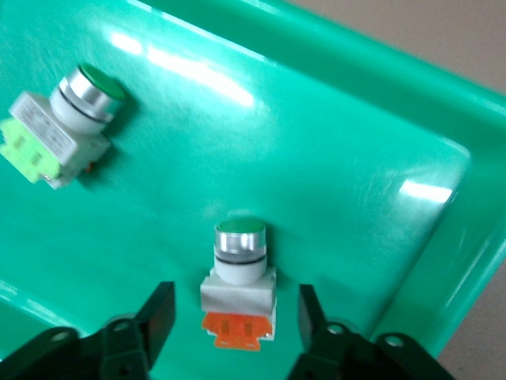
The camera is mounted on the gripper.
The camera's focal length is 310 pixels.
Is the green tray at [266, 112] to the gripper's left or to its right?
right
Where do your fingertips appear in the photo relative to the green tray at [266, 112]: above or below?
below
